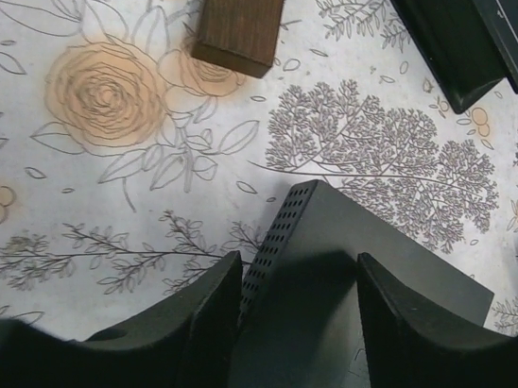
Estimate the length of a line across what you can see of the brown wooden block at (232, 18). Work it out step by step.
Physical size ≈ 2.9 cm
Endpoints: (200, 12), (279, 27)
Size in the image = sqrt((279 - 200)^2 + (27 - 12)^2) = 80 px
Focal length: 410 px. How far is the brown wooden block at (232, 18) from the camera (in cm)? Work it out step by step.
Depth = focal length * physical size / size in the image = 410 * 2.9 / 80 = 14.9 cm
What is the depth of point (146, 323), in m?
0.082
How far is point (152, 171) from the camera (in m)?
0.149
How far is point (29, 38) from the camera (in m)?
0.135
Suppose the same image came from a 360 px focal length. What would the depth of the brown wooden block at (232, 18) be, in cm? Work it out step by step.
Depth = focal length * physical size / size in the image = 360 * 2.9 / 80 = 13.1 cm
